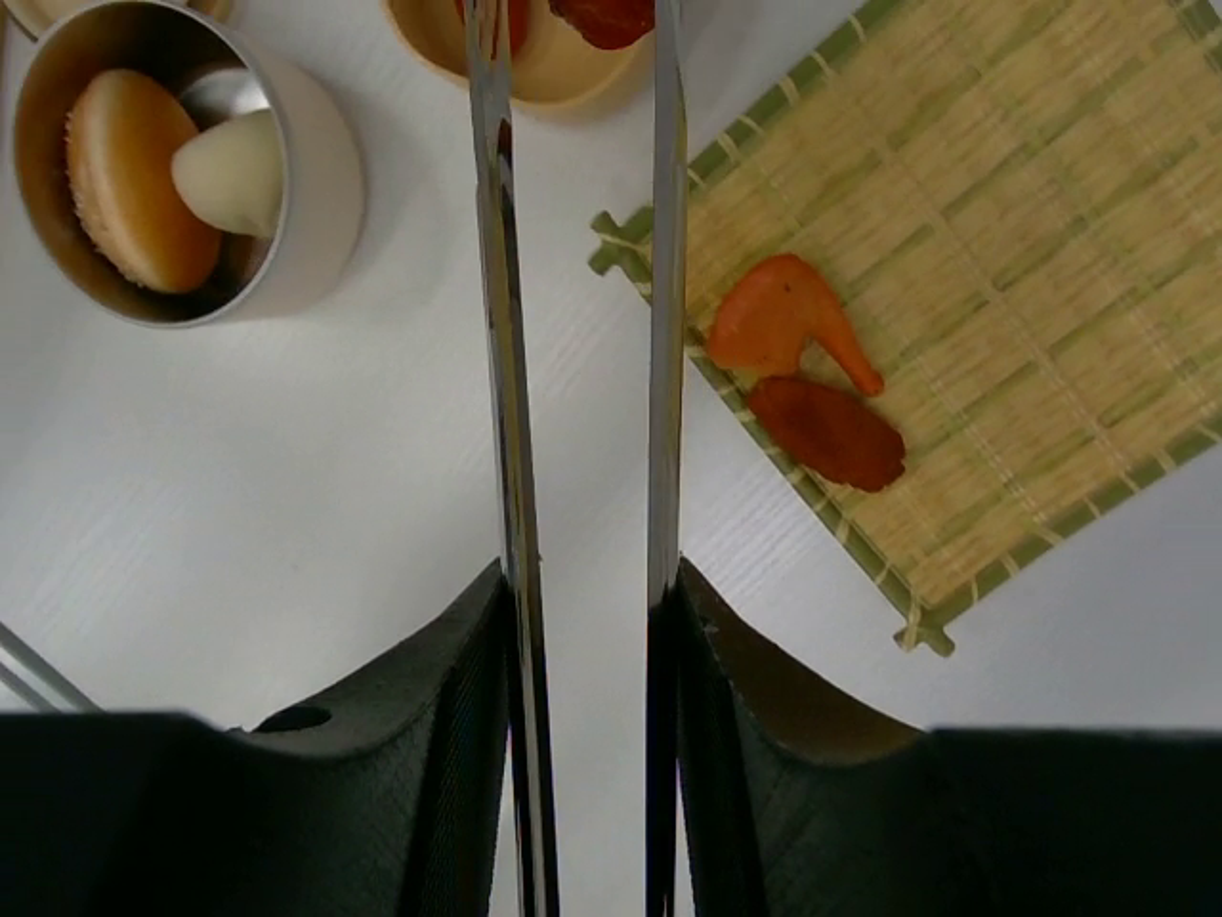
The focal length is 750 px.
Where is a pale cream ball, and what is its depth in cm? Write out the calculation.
Position in the image: (230, 169)
Endpoints: (218, 228), (239, 115)
Apparent size = √((239 − 218)² + (228 − 115)²) = 115 px
True size ≈ 4.2 cm
Depth = focal length × true size / apparent size = 750 × 4.2 / 115 = 27.4 cm
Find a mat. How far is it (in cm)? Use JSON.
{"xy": [993, 287], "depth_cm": 28.8}
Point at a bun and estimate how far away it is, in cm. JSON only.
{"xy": [125, 153], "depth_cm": 28.2}
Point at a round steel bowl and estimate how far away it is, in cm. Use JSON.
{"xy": [325, 191], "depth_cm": 28.7}
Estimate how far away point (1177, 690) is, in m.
0.314
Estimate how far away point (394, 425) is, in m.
0.346
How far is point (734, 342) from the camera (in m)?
0.285
